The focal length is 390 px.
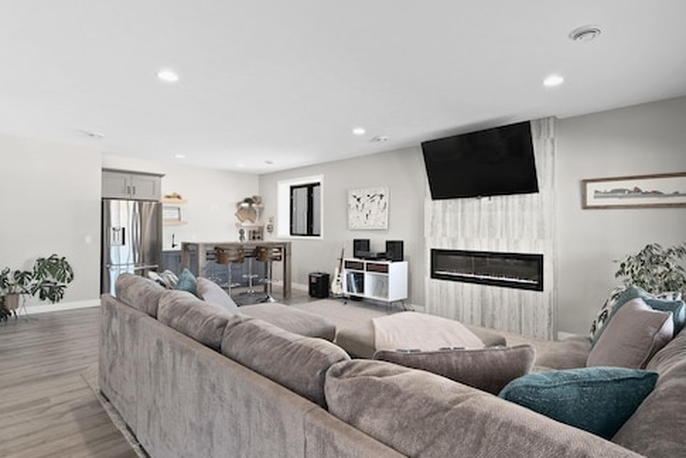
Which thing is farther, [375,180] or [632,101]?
[375,180]

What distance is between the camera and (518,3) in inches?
78.9

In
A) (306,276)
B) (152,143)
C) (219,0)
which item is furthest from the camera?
(306,276)

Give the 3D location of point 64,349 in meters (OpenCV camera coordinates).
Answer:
(-2.72, 1.18, 3.99)

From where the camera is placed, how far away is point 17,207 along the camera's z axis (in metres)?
5.45

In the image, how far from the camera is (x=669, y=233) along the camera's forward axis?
11.5 ft

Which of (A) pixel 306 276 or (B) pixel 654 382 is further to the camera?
(A) pixel 306 276

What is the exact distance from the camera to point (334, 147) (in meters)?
5.76

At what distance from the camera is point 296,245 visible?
25.5 feet

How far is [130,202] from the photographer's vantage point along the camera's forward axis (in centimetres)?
626

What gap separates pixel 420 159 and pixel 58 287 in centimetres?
528

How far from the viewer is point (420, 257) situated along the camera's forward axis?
5.68 meters

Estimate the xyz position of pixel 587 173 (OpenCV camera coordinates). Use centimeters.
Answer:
(260, -60, 401)

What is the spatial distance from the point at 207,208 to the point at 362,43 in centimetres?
603

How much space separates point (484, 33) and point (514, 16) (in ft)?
0.71

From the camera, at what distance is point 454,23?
2.21 metres

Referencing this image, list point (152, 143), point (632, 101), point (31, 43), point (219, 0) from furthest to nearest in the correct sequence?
point (152, 143) → point (632, 101) → point (31, 43) → point (219, 0)

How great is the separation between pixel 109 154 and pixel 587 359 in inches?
276

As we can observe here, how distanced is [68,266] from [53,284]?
285 mm

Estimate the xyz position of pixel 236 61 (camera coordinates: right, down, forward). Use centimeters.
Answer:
(-77, -122, 282)

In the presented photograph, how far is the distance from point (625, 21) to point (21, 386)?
480 cm

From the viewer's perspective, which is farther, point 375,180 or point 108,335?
point 375,180

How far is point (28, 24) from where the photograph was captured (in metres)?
2.37
